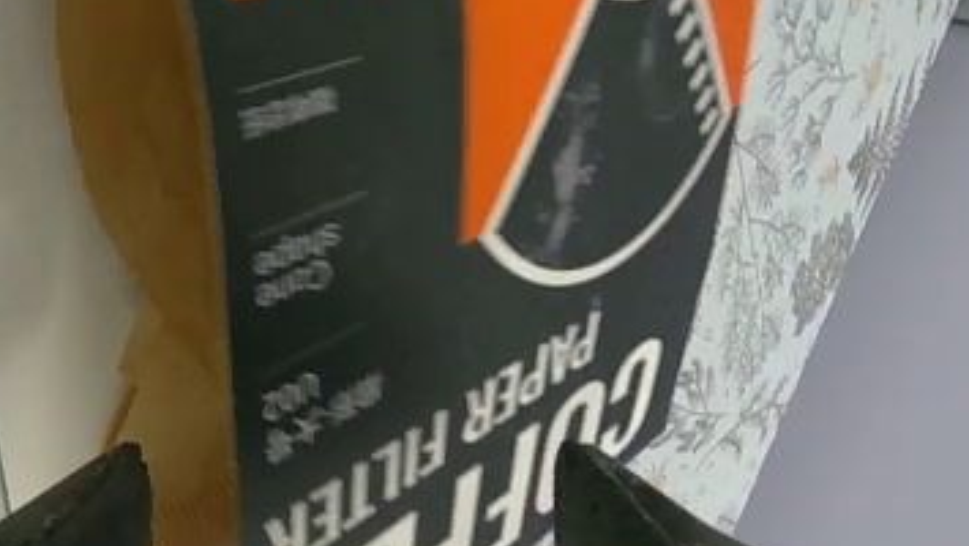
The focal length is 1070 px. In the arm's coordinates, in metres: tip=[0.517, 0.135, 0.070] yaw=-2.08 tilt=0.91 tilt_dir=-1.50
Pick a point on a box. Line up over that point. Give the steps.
Box: at (429, 189)
Where the gripper would land: (344, 472)
Error right in the picture ~ 0.010 m
Error up in the picture ~ 0.040 m
Picture right, in the arm's axes = (cos(yaw), sin(yaw)) = (cos(-2.08), sin(-2.08)) = (-0.487, -0.873)
Picture up, in the arm's axes = (-sin(yaw), cos(yaw)) = (0.873, -0.487)
Move = error right * picture right + error up * picture up = 0.010 * (-0.487, -0.873) + 0.040 * (0.873, -0.487) = (0.030, -0.028) m
New position = tip + move = (0.517, 0.135) + (0.030, -0.028) = (0.547, 0.107) m
Length of the move = sqrt(0.030**2 + (-0.028)**2) = 0.041 m
Lined up before the move (within 0.02 m)? 0.041 >= 0.02, so no
